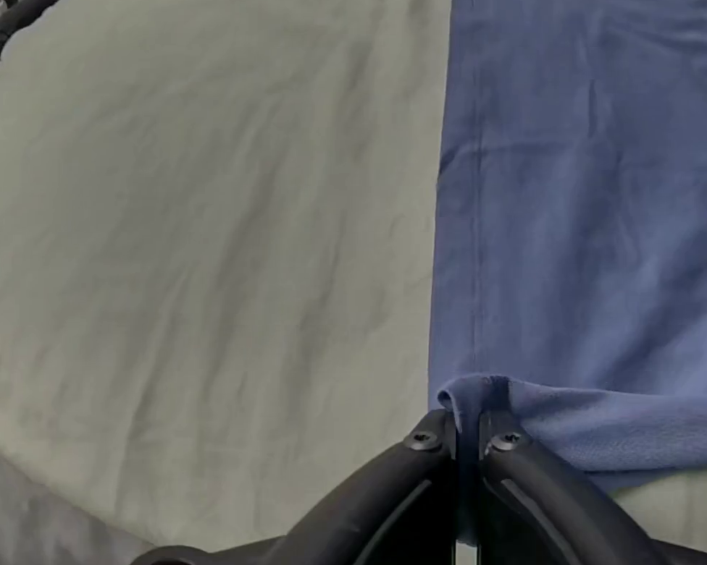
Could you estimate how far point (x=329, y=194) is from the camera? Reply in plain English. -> It's 191 mm away.
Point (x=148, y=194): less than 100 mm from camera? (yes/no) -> No.
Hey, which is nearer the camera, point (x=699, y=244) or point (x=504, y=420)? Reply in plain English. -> Point (x=504, y=420) is the nearer one.
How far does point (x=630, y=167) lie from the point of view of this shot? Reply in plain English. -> Looks like 163 mm.
